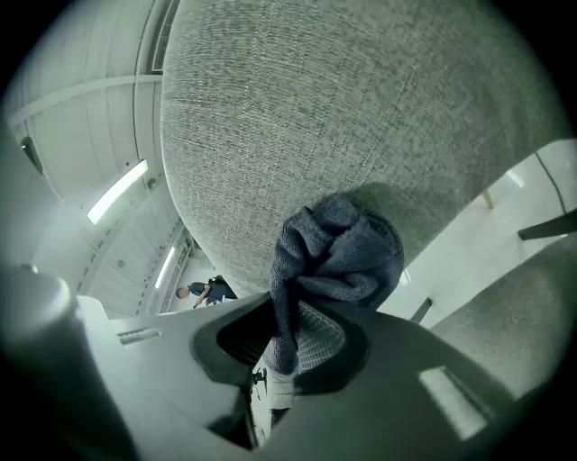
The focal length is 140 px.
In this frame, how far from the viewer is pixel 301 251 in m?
0.099

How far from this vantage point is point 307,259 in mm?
102

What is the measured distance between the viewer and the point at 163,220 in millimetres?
2851

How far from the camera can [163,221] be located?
2.868 m

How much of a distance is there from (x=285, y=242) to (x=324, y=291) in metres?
0.049

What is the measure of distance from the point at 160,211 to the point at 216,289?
2.493 meters

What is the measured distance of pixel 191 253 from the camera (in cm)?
487.6

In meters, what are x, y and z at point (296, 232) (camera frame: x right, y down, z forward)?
(0.007, 0.005, 0.099)

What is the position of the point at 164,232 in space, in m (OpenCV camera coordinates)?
(-3.345, 0.192, 3.018)

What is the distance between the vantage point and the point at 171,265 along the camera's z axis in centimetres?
354.7

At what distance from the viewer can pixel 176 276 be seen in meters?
3.841

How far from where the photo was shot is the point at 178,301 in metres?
3.607

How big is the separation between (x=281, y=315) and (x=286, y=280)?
0.096 ft

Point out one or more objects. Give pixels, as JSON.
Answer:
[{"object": "cloth", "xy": [335, 252]}]
